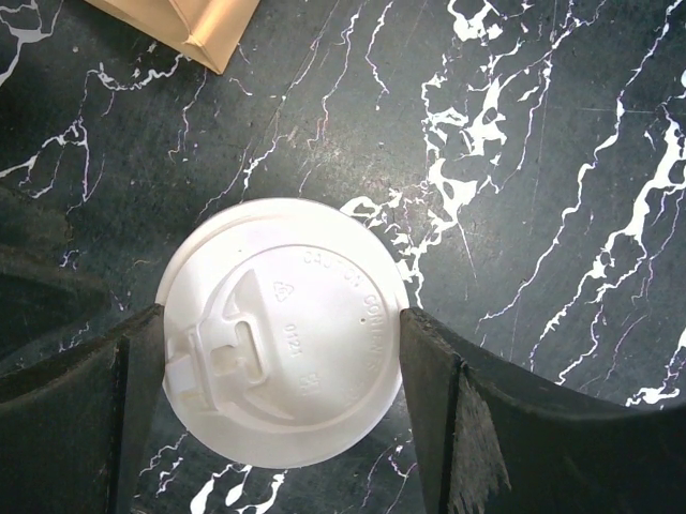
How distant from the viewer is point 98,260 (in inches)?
9.21

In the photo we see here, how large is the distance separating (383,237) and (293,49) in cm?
10.5

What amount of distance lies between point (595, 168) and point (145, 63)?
23.9 cm

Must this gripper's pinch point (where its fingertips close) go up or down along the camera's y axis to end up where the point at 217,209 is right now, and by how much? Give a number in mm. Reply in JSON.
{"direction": "up", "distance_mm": 44}

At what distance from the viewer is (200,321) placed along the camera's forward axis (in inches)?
5.41

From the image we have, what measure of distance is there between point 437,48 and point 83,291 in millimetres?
201

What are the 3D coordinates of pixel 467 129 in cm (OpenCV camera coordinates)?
(6.4, -6.6, 24.5)

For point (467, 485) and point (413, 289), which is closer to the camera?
point (467, 485)

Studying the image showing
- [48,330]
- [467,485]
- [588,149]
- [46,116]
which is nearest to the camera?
[467,485]

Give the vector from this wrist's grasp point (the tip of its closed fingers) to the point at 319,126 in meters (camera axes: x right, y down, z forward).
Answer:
(0.007, -0.085, 0.090)

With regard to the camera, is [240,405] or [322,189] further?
[322,189]

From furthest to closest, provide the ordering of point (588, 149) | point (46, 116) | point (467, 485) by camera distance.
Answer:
point (588, 149), point (46, 116), point (467, 485)

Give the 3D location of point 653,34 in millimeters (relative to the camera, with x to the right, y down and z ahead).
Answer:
(158, -114, 249)

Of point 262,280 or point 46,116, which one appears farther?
point 46,116

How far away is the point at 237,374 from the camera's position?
0.14 metres

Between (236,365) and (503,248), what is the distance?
0.555 feet

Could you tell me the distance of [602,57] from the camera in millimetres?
248

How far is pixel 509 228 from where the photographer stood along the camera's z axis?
0.25 metres

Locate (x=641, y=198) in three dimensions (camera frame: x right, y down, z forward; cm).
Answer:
(15.9, -3.1, 25.9)

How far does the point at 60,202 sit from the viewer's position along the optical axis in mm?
229

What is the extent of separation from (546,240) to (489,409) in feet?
0.66

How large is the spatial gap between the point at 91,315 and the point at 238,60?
0.491ft

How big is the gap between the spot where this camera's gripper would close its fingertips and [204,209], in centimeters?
11.2

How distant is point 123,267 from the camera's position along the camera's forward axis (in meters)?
0.24

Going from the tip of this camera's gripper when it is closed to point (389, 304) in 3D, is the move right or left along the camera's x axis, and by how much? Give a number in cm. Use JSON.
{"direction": "right", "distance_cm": 3.3}

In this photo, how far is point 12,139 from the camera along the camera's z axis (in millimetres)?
222

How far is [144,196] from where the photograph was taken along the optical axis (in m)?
0.23
